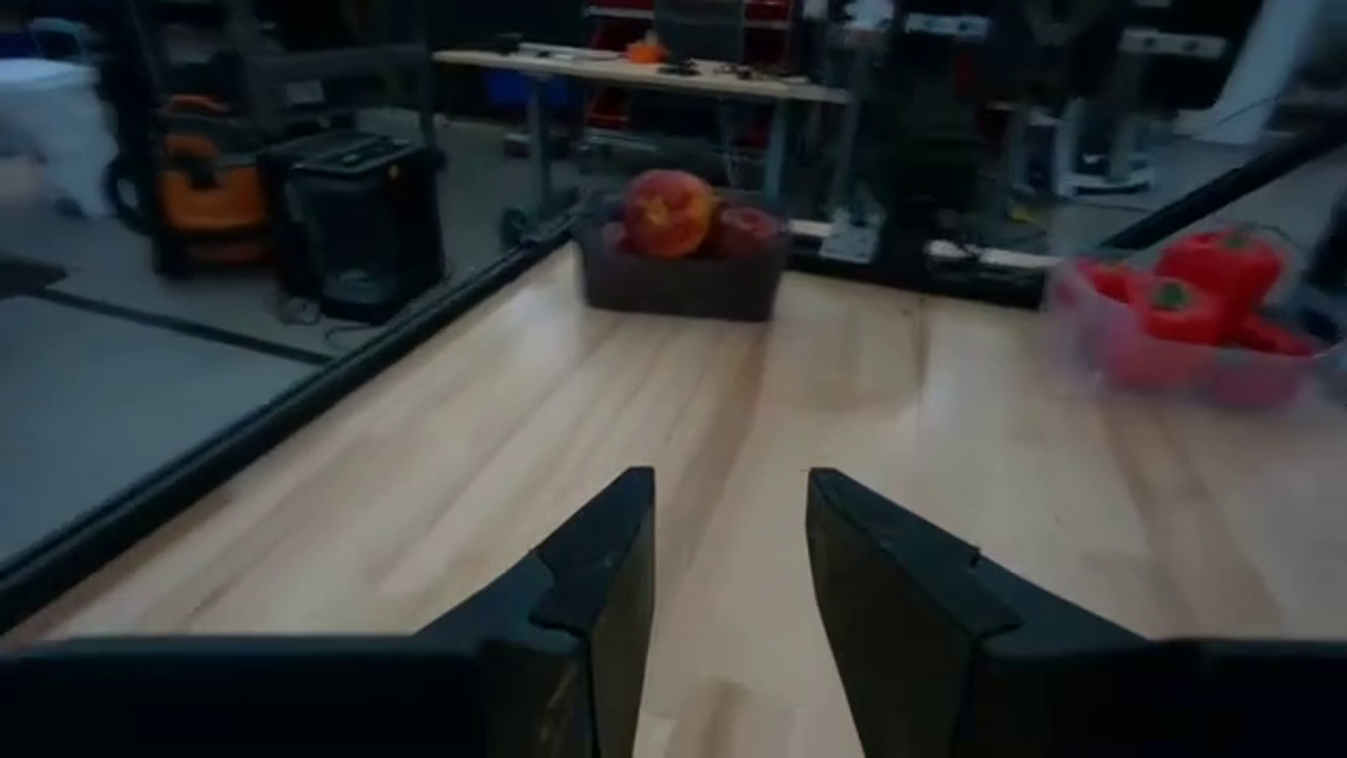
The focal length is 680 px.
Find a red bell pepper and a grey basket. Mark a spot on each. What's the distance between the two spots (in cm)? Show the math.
Red bell pepper: at (1228, 262), depth ≈ 51.1 cm
Grey basket: at (704, 287), depth ≈ 59.8 cm
Gap in the image plane ≈ 39.4 cm
Depth gap = 59.8 - 51.1 = 8.7 cm
Total distance = sqrt(gap in the image plane^2 + depth gap^2) = sqrt(39.4^2 + 8.7^2) = 40.3 cm
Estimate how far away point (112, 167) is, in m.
2.566
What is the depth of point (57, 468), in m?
1.611
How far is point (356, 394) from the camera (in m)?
0.480
